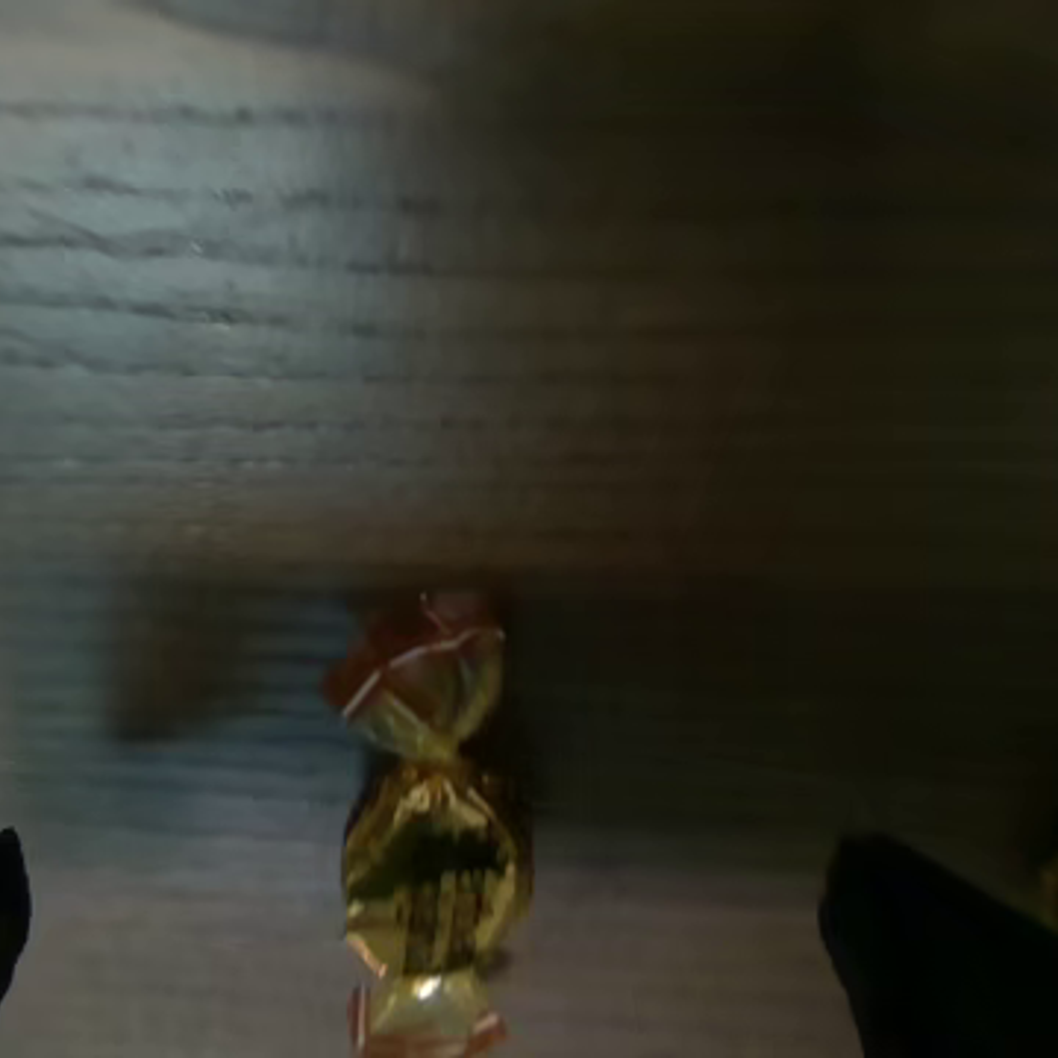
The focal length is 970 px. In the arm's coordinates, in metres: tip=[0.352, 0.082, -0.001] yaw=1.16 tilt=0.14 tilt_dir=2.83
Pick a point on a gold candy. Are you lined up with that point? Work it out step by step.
Gold candy: pixel (433, 809)
Going straight down, the gripper lands at: (438, 833)
Error right in the picture ≈ 0.000 m
Error up in the picture ≈ 0.002 m
Picture right, in the arm's axes = (cos(yaw), sin(yaw)) = (cos(1.16), sin(1.16)) = (0.399, 0.917)
Picture up, in the arm's axes = (-sin(yaw), cos(yaw)) = (-0.917, 0.399)
Move = error right · picture right + error up · picture up = 0.000 · (0.399, 0.917) + 0.002 · (-0.917, 0.399) = (-0.002, 0.001) m
Target = tip + move = (0.352, 0.082) + (-0.002, 0.001) = (0.350, 0.083) m
Distance to move = √((-0.002)² + 0.001²) = 0.002 m
Lined up (within 0.02 m)? 0.002 < 0.02, so yes
